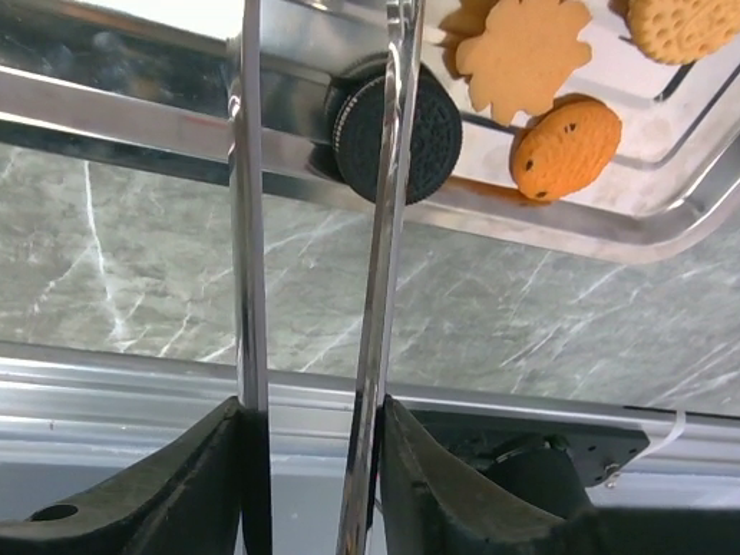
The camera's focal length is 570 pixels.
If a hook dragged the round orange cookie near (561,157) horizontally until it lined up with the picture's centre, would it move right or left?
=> left
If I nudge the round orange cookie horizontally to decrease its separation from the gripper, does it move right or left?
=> left
